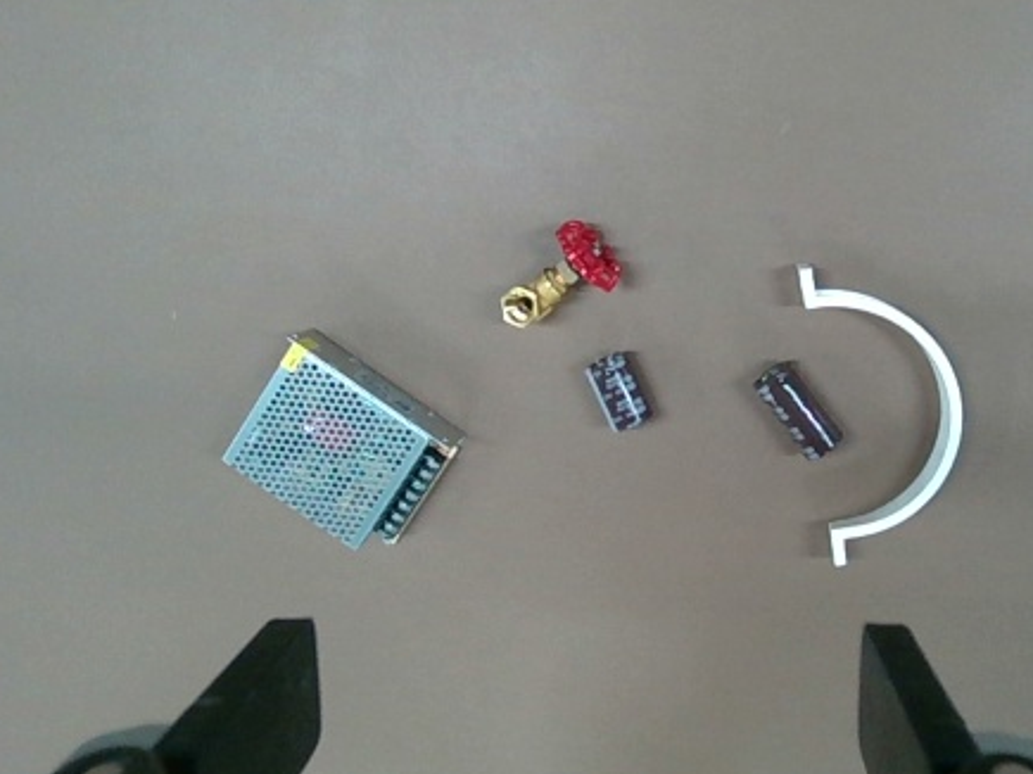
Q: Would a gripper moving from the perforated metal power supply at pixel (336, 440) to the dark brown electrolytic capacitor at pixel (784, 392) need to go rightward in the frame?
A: yes
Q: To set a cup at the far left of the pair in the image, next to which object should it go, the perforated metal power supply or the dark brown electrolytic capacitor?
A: the perforated metal power supply
